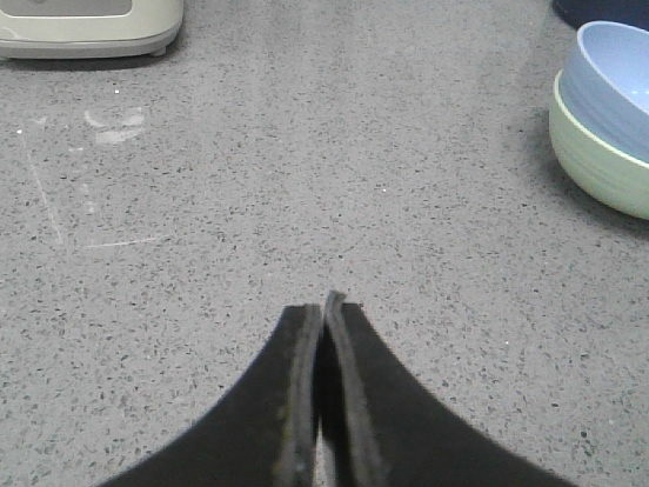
sensor-to-point at (641, 441) distance (cm) = 25.5
the point at (242, 93)/the point at (624, 481) closer to camera = point at (624, 481)
the point at (267, 411) camera depth (cm) = 8.0
distance camera to the point at (31, 372) (cm) = 25.1
nearer to lens (the point at (623, 58) / the point at (302, 2)) = point at (623, 58)
